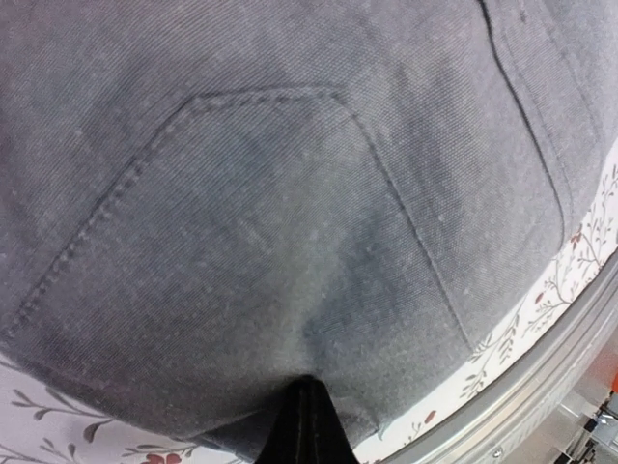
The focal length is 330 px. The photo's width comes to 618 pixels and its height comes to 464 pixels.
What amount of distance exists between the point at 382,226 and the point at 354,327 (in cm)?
3.1

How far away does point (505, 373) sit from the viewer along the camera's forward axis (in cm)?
15.7

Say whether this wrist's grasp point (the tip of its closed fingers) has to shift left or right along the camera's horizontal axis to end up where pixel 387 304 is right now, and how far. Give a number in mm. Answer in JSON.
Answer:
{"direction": "right", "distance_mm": 24}

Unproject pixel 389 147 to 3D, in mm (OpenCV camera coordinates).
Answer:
(21, -20, 80)

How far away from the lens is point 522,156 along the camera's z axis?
3.96 inches

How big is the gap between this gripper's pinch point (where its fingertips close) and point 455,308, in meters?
0.06

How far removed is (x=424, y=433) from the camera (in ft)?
0.46

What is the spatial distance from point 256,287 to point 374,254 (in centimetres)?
3.3

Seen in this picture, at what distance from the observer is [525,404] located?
0.616ft

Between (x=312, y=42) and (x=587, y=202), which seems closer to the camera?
(x=312, y=42)

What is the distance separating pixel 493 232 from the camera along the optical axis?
0.10 m

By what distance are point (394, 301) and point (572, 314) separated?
194 millimetres

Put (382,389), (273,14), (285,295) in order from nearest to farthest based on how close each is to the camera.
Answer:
(273,14) < (285,295) < (382,389)

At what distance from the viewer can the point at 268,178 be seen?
70mm

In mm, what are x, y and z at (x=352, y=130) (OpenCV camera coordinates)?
(11, -23, 75)

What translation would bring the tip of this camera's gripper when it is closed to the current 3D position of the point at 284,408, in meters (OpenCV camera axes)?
(-0.006, -0.006, -0.018)

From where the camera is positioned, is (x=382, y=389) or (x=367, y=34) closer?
(x=367, y=34)

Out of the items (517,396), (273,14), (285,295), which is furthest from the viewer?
(517,396)

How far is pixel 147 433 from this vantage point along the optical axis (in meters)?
0.08

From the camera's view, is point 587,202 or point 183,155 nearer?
point 183,155

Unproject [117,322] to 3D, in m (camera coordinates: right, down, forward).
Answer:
(-0.044, 0.022, 0.066)

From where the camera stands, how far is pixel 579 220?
0.14 metres

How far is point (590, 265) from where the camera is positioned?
0.18 m

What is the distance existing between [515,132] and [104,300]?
0.13 m

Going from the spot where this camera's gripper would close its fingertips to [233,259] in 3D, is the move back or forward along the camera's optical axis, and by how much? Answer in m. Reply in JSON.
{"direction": "back", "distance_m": 0.021}

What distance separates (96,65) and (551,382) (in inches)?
12.92

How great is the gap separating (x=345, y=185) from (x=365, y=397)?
75 mm
